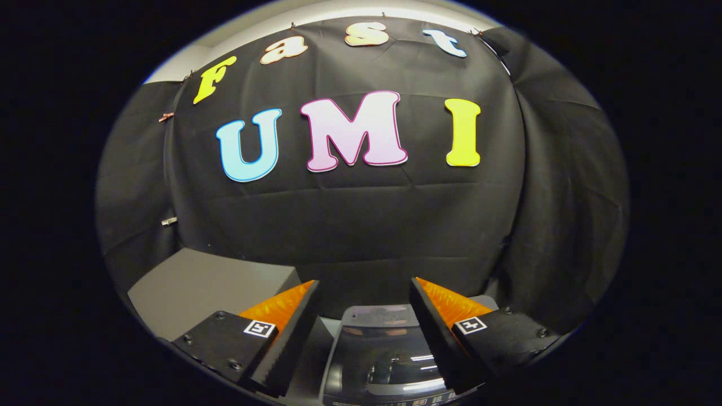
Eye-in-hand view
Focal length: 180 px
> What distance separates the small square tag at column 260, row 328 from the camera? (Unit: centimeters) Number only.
6
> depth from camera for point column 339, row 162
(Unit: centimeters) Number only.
65
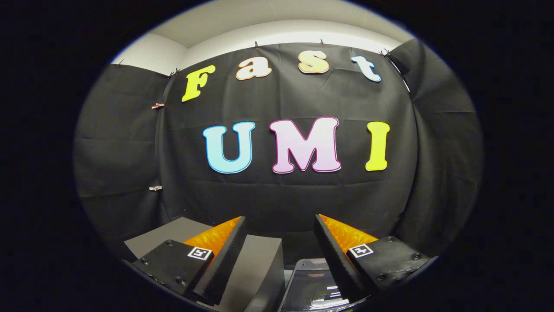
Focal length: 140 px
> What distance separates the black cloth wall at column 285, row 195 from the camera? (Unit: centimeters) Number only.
77
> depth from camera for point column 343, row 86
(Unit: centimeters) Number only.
69
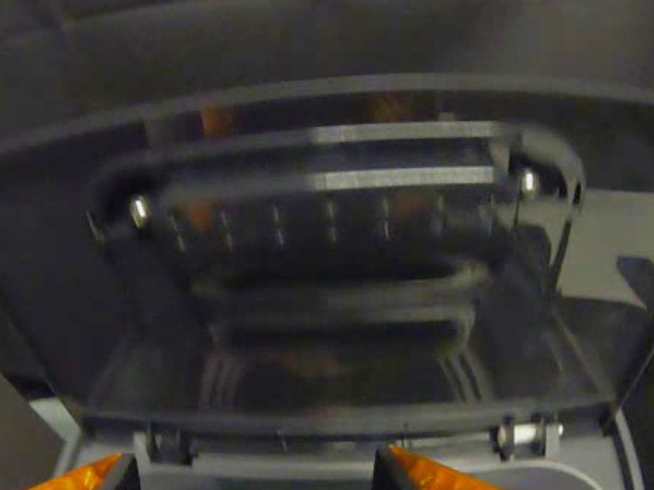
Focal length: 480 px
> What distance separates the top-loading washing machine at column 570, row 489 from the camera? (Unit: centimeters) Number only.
26
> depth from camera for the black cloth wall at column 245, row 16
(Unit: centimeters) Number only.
52
